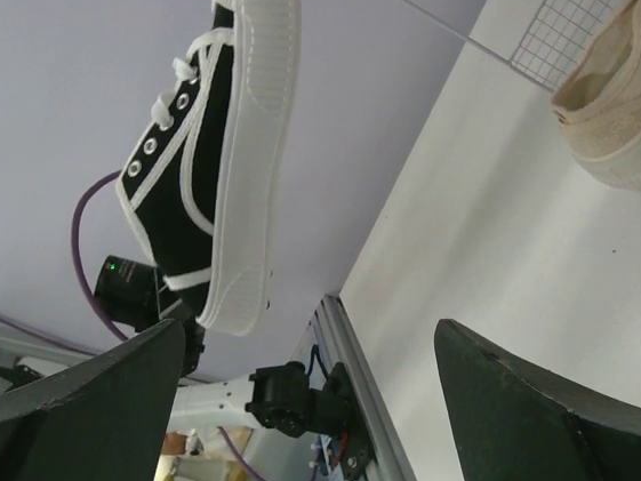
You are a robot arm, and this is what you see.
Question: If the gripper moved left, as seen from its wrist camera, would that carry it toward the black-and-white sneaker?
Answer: yes

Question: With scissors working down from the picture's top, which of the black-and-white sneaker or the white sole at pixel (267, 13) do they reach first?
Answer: the white sole

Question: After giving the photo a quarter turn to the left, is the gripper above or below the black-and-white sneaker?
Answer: above

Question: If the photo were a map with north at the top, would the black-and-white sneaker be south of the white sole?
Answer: yes

